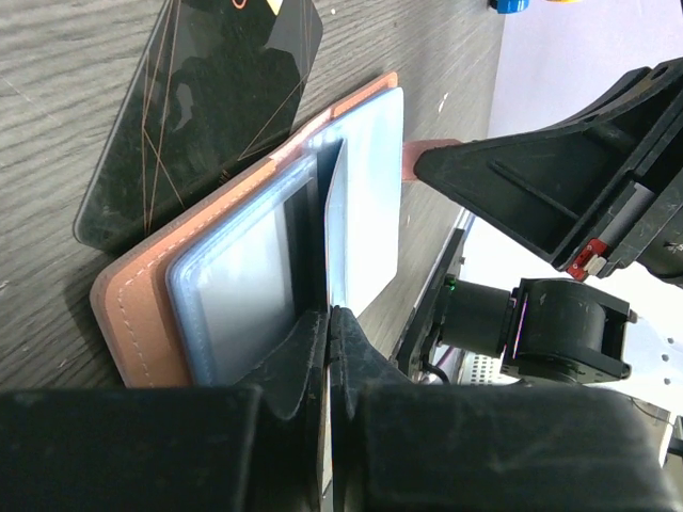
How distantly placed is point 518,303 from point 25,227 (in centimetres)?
39.2

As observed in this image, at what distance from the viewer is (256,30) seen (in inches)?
4.37

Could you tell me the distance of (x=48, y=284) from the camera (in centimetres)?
7.4

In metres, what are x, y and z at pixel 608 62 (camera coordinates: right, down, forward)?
(0.301, -0.218, 0.520)

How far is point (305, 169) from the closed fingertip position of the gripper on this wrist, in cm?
4.7

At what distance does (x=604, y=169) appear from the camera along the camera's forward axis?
20.6cm

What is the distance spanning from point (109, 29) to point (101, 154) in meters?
0.020

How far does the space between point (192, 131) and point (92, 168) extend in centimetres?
2.6

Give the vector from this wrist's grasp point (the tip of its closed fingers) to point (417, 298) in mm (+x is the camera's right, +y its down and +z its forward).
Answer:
(69, 16, 234)

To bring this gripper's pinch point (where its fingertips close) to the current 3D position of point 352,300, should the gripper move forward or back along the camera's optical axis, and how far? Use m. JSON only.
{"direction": "forward", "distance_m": 0.037}

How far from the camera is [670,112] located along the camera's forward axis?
0.194 m

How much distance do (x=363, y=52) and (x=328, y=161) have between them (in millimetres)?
54

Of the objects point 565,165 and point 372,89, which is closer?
point 372,89

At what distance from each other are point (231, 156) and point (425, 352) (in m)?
0.313

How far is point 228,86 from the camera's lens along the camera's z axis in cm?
10.6

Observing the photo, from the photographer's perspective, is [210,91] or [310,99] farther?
[310,99]

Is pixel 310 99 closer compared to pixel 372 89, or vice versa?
pixel 310 99

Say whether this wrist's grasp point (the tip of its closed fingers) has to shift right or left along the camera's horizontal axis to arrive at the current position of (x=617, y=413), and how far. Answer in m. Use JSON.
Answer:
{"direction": "right", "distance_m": 0.026}

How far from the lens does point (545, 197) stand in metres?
0.212

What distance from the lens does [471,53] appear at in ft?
1.227

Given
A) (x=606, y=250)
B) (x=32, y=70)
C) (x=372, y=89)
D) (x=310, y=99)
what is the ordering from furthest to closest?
1. (x=606, y=250)
2. (x=372, y=89)
3. (x=310, y=99)
4. (x=32, y=70)

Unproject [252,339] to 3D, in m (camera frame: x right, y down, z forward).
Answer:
(-0.024, 0.022, 0.122)

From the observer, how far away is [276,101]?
0.411ft

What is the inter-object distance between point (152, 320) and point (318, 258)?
0.068m

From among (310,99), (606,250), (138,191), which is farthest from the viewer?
(606,250)

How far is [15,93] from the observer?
64 millimetres

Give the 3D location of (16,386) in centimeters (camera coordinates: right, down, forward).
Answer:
(-5.3, 2.1, 7.3)
